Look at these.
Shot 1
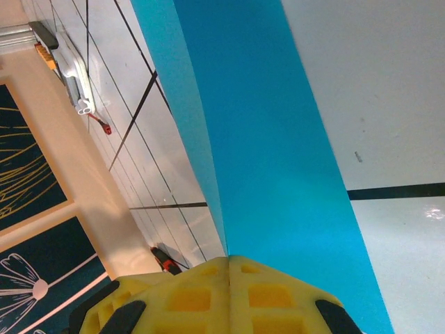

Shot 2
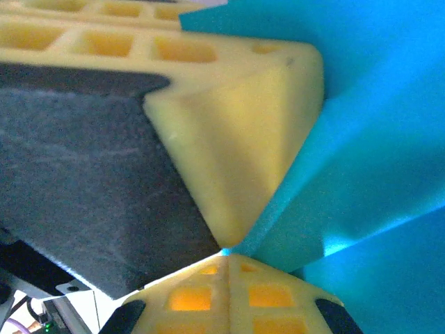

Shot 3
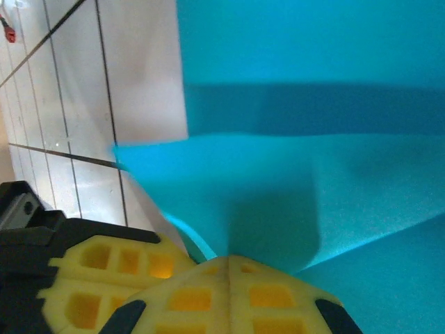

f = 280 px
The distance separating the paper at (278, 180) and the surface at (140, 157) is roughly 2.7 in.
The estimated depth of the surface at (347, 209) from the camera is 2.6 in.
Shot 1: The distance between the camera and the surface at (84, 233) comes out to 26.3 in.
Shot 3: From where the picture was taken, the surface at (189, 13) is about 3.8 in away.
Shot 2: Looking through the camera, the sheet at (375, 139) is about 2.1 in away.
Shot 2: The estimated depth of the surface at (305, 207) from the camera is 2.7 in.
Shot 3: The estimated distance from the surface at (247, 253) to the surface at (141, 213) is 3.5 in.
